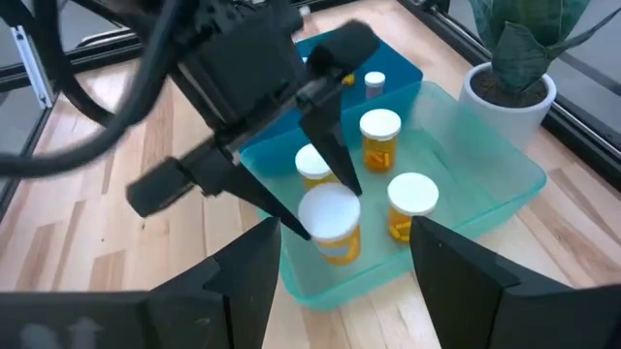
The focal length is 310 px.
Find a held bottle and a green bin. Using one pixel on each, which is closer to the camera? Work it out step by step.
Held bottle: pixel (332, 225), depth ≈ 22.1 cm
Green bin: pixel (505, 179), depth ≈ 34.0 cm
Comparison: 22.1 < 34.0
Closer to the camera: held bottle
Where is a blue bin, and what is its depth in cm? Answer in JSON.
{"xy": [403, 70], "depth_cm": 43.6}
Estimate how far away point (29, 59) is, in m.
0.59
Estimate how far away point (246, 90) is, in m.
0.14
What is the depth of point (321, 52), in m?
0.20
